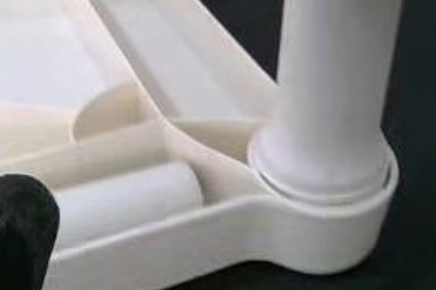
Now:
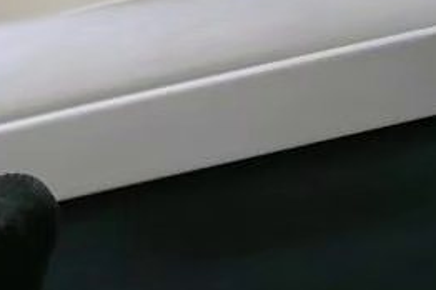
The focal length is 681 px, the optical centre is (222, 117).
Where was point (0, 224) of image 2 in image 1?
on the gripper
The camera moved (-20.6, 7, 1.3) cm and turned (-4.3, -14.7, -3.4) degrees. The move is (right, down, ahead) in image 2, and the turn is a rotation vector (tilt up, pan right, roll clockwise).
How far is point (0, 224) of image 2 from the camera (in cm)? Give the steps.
In image 1: it moves with the camera, so can't triangulate
Depth by eye ≈ 8.1 cm
